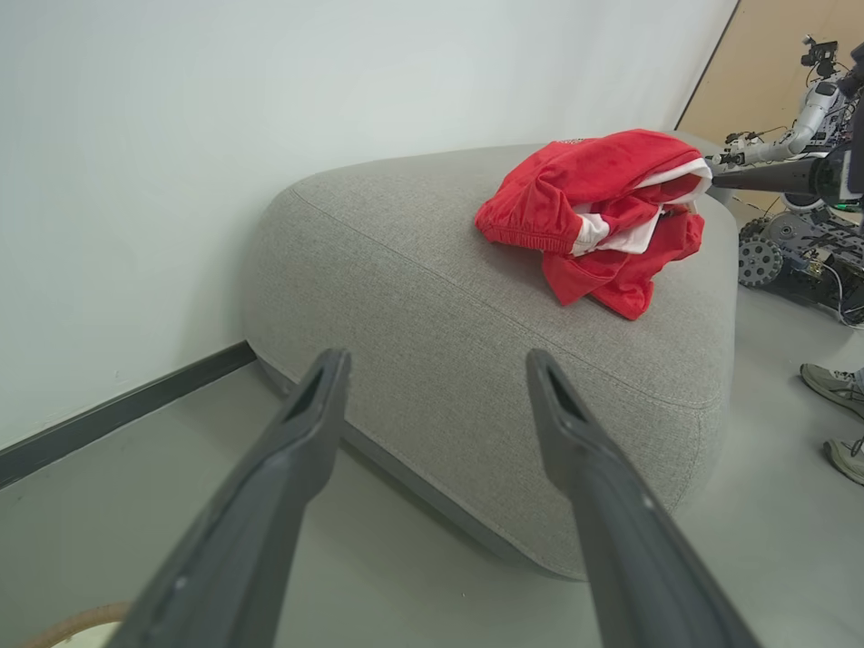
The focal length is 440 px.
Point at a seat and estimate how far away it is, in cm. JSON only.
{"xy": [441, 273], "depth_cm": 42.2}
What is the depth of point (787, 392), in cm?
108.2
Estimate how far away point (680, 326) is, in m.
0.429
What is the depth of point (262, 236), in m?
0.497
